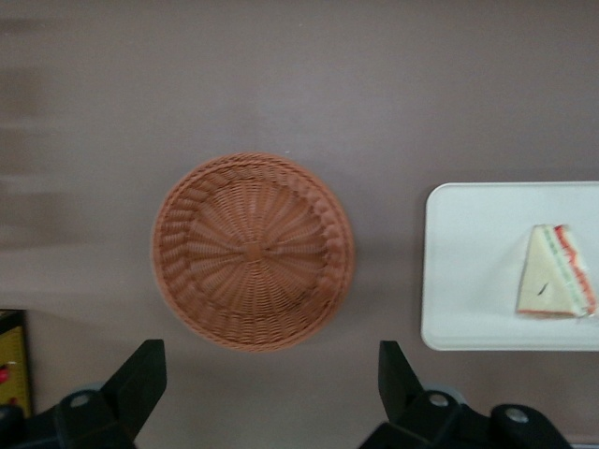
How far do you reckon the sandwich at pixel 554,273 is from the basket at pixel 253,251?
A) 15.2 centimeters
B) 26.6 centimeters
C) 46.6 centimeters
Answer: C
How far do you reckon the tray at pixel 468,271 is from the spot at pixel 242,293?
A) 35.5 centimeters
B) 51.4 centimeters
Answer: A
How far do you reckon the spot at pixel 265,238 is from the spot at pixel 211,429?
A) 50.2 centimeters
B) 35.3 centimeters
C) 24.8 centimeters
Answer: B
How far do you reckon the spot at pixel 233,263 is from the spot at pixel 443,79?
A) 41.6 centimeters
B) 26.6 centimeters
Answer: A
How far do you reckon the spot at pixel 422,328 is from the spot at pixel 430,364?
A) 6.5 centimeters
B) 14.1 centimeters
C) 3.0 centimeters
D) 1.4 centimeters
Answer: A
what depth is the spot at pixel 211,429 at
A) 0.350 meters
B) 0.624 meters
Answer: B
